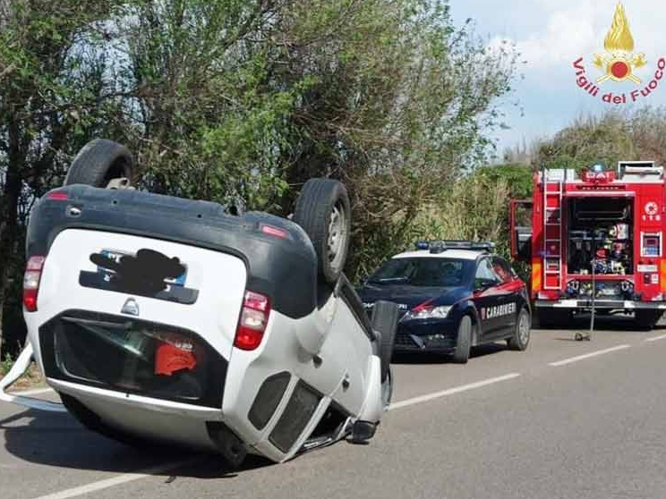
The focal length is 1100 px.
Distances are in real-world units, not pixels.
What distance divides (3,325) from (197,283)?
1154 cm

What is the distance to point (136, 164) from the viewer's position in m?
14.6

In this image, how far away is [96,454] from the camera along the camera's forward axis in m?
7.89

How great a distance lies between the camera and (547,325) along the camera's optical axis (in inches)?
880

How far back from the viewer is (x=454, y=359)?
14.7 metres

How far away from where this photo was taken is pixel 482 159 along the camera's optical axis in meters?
20.2

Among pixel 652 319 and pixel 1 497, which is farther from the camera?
pixel 652 319

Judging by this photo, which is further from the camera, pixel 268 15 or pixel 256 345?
pixel 268 15

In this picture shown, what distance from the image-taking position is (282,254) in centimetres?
638

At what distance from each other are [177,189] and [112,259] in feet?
29.5

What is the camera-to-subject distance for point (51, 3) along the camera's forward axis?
40.7 feet

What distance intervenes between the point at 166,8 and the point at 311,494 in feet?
28.3

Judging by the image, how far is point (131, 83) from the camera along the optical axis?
14540 millimetres

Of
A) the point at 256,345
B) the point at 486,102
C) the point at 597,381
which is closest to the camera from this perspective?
the point at 256,345

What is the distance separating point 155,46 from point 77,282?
25.8ft

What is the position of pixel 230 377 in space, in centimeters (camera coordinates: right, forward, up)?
(-59, 634, -74)

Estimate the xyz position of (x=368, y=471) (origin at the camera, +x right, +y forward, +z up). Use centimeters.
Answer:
(24, 754, -152)

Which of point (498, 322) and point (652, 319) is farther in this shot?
point (652, 319)

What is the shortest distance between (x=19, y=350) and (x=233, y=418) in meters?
11.4

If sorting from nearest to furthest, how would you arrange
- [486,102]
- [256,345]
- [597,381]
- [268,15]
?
[256,345] → [597,381] → [268,15] → [486,102]

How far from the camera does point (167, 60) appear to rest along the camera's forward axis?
13958 millimetres

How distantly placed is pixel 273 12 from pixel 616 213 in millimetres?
8728

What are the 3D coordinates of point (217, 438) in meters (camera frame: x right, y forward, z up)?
(-0.71, 6.74, -1.16)
